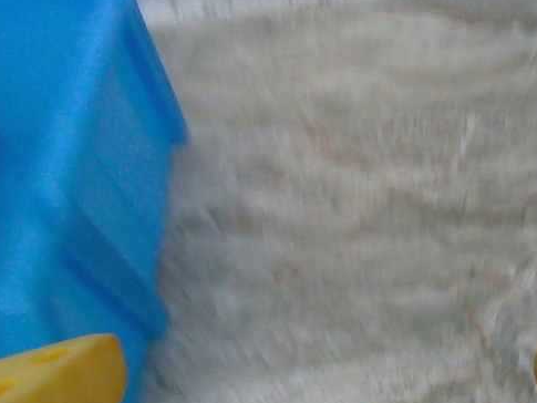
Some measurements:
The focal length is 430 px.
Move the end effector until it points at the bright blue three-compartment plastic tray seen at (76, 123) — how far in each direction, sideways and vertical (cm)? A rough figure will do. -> left: 10 centimeters, then up: 2 centimeters
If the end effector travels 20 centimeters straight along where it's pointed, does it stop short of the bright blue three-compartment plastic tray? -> no
